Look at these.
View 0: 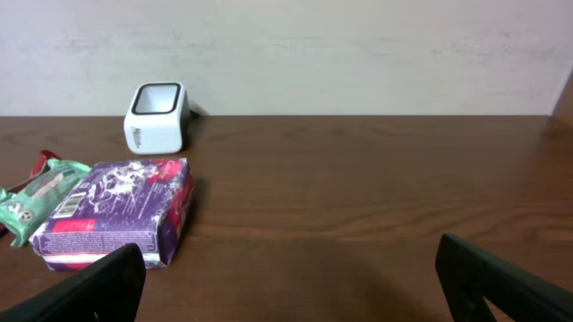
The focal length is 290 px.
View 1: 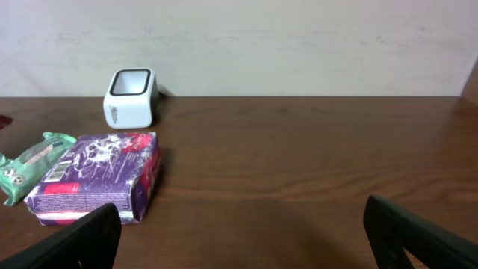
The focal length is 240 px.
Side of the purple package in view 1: left.
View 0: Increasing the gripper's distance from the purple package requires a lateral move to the right.
